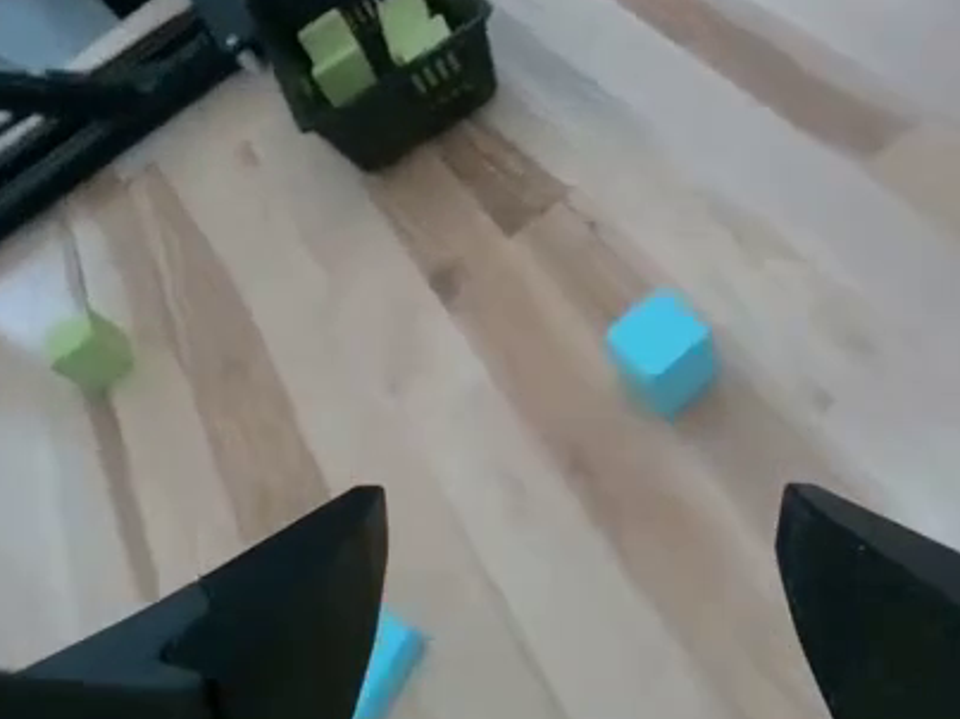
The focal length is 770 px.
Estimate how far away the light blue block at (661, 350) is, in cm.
29.4
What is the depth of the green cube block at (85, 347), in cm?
39.9
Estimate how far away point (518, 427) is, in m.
0.32
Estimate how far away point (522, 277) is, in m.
0.36
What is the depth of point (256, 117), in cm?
50.5
